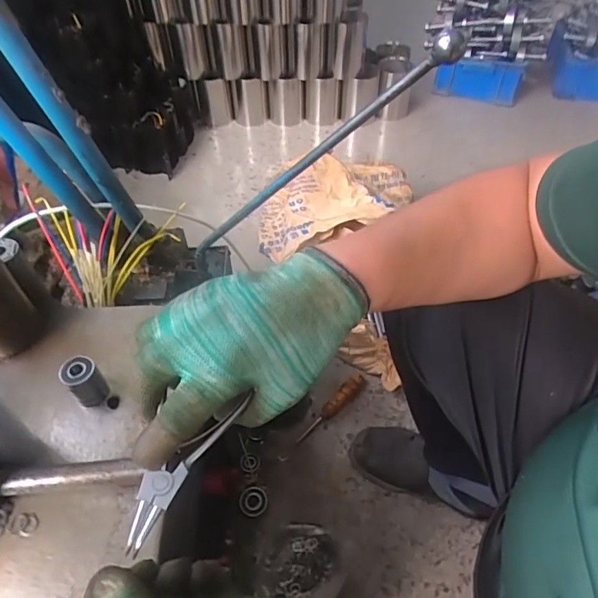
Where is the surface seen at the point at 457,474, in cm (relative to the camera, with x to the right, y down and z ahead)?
(23.9, 26.5, 71.0)

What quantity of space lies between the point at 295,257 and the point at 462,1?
1516 millimetres

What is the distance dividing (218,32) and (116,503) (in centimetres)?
152.6

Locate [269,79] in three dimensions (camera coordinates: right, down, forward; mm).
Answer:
(-97, -732, 1569)

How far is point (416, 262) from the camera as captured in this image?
1.147ft

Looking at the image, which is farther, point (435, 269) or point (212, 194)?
point (212, 194)

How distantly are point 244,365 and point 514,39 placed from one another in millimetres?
1616

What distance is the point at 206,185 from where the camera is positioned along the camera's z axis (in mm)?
1425

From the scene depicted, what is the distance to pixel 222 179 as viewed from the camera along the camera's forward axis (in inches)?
57.18

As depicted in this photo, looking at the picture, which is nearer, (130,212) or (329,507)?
(130,212)

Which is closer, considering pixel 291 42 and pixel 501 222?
pixel 501 222

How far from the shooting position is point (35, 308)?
0.509 metres

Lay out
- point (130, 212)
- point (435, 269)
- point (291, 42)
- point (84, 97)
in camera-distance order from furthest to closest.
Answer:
point (291, 42), point (84, 97), point (130, 212), point (435, 269)

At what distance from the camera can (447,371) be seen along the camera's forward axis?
20.49 inches

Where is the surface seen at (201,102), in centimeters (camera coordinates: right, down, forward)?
(-33.4, -67.6, 161.5)

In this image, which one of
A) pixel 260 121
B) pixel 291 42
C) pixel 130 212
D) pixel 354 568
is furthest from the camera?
pixel 260 121

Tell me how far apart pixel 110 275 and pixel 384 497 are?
0.584 metres

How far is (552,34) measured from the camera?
1521mm

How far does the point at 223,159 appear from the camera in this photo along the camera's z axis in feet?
5.051

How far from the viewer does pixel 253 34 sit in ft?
4.839

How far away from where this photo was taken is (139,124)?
1.391m

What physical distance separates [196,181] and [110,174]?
903mm

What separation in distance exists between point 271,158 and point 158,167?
35.8cm
